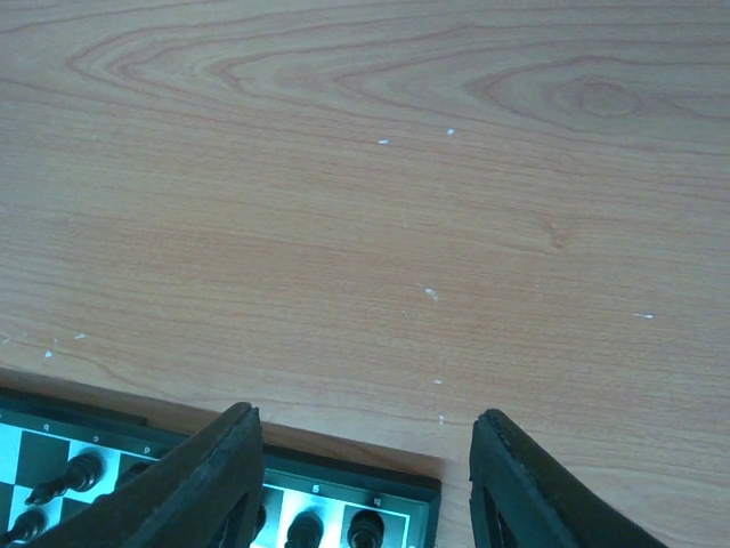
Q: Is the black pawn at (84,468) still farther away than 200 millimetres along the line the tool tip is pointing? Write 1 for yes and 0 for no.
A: 0
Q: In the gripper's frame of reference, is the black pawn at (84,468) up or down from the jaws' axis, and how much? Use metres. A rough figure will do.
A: In the gripper's own frame, the vertical correction needed to align with the black pawn at (84,468) is 0.13 metres down.
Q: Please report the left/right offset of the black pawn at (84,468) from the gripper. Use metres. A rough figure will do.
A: In the left-right direction, the black pawn at (84,468) is displaced from the claw by 0.15 metres to the left.
